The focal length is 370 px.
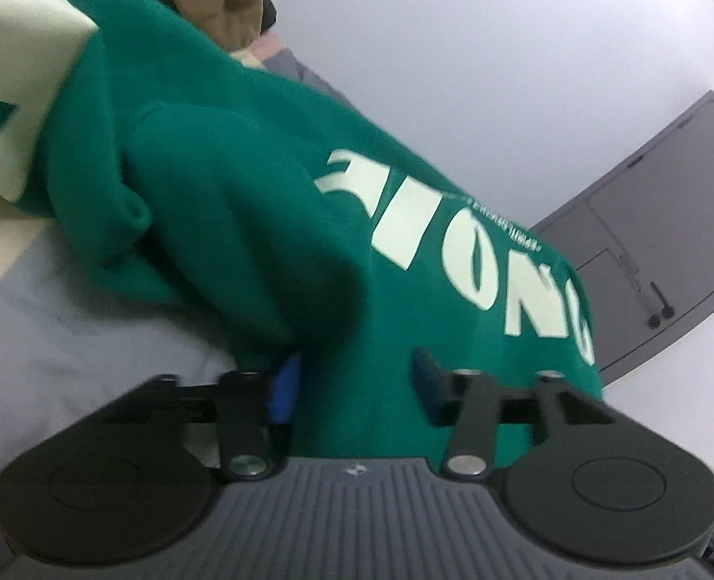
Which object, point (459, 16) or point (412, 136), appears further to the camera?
point (412, 136)

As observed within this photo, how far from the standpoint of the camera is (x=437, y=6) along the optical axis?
1.084 metres

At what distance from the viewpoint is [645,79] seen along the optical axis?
1116 mm

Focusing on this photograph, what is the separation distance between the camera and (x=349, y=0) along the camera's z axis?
1088 millimetres

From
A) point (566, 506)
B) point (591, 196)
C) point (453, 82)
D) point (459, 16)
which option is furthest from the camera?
point (591, 196)

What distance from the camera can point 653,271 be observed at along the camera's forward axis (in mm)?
1094

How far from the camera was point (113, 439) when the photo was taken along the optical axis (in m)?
0.065

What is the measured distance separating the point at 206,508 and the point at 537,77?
66.96 inches

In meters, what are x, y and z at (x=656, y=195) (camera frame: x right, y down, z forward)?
(1.337, -0.395, 1.206)

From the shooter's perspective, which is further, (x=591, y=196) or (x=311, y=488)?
(x=591, y=196)

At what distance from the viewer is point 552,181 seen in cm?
157.4

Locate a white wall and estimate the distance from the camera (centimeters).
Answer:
(483, 45), 117.9 centimeters

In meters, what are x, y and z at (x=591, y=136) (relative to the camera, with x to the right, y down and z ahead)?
(1.114, -0.707, 1.381)

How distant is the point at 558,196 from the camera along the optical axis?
1.626 meters

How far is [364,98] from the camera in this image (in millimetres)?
1384

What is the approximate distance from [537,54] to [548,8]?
0.223 meters

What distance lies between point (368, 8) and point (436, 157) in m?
0.721

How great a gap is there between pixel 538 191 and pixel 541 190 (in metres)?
0.017
